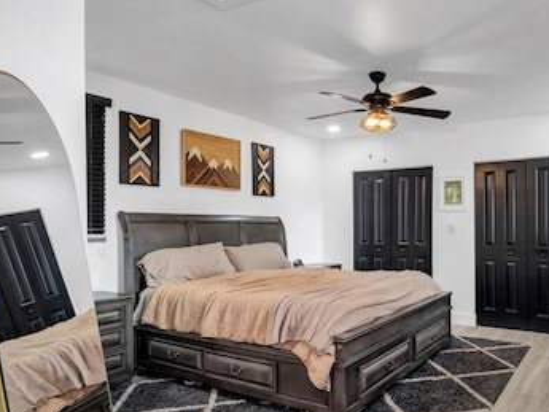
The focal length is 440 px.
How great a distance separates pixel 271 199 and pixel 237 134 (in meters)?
0.95

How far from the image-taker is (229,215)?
5.39 m

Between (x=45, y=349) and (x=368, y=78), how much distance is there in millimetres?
3339

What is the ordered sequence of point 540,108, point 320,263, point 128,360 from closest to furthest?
point 128,360, point 540,108, point 320,263

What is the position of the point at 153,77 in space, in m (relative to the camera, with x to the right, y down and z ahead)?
(-1.01, -1.13, 4.33)

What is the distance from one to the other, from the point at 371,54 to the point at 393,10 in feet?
2.27

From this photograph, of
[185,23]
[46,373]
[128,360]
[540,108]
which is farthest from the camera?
[540,108]

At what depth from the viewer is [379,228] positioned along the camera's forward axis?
238 inches

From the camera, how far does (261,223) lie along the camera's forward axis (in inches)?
222

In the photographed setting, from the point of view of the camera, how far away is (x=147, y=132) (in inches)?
184

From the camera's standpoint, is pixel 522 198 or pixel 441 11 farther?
pixel 522 198

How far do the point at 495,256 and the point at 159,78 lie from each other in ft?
13.4

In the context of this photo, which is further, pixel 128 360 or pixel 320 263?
pixel 320 263

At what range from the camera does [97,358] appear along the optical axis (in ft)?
4.83

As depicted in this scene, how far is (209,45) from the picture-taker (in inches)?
137

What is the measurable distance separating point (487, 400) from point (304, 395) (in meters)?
1.27

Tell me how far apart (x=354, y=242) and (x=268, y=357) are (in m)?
3.55

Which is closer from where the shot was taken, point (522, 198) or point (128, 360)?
point (128, 360)

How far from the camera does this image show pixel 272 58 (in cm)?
361

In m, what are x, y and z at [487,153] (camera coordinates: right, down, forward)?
(2.61, -0.65, 5.07)

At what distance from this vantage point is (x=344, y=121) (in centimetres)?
557

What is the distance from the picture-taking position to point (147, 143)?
4.68 m

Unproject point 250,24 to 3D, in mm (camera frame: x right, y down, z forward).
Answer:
(-120, -1171, 3058)
